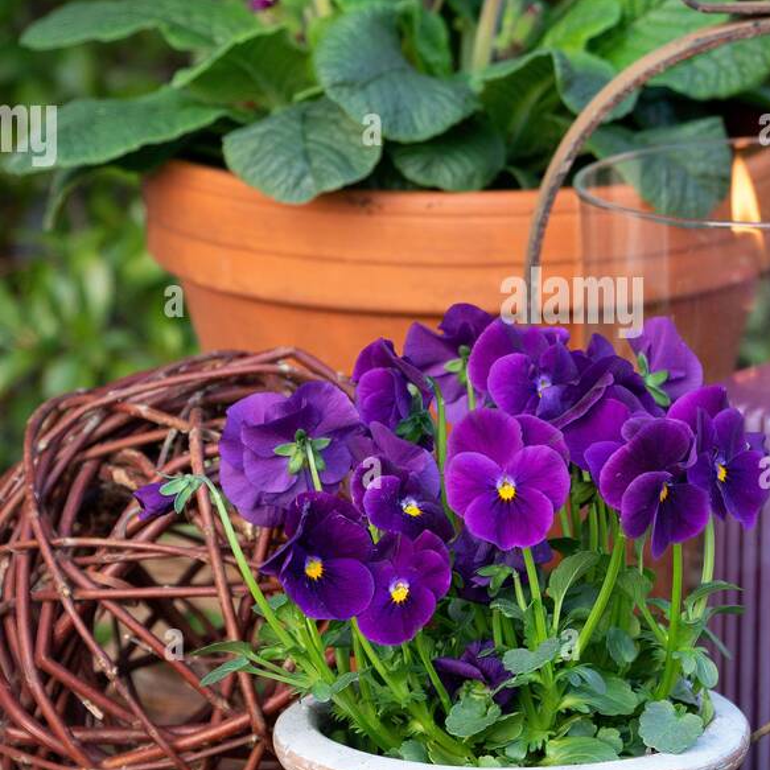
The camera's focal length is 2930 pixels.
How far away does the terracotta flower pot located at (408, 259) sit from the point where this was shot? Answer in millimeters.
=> 973 mm.
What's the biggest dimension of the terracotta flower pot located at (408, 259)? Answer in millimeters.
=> It measures roughly 200 mm.
